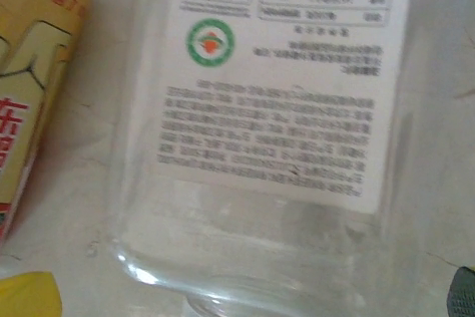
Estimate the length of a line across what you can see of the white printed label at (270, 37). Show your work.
Physical span ≈ 6.0 cm
Opposite edges: (168, 23), (400, 57)
Apparent span = √((400 - 168)² + (57 - 23)²) = 234 px
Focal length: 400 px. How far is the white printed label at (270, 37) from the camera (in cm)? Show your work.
Distance from the camera = focal length · physical span / apparent span = 400 · 6.0 / 234 = 10.3 cm
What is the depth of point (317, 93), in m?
0.10
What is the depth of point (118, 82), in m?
0.17
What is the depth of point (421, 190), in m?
0.14
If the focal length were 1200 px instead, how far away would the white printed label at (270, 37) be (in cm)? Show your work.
Distance from the camera = focal length · physical span / apparent span = 1200 · 6.0 / 234 = 30.8 cm
